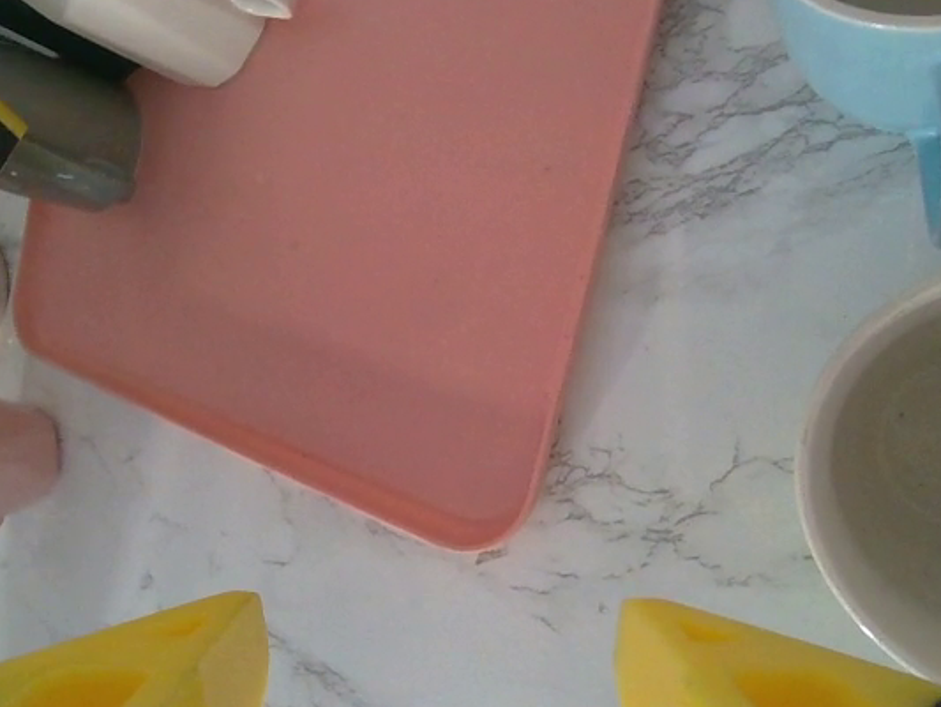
Q: Is the light blue mug located at (x=903, y=38) neither left of the centre nor in the exact middle of the photo?
[A] no
[B] yes
A: [B] yes
Q: Which way, left or right, would I slide the gripper in a photo edit to move it away from the light blue mug located at (x=903, y=38)?
[A] left
[B] right
A: [A] left
Q: Suppose a leash fixed at the camera lets a toy go as far as the white mug located at (x=899, y=471) at most. Could the toy get to the light blue mug located at (x=903, y=38)?
[A] yes
[B] no
A: [A] yes
Q: Someone says the light blue mug located at (x=903, y=38) is nearer to the camera than the white mug located at (x=899, y=471). Are they right?
[A] no
[B] yes
A: [B] yes
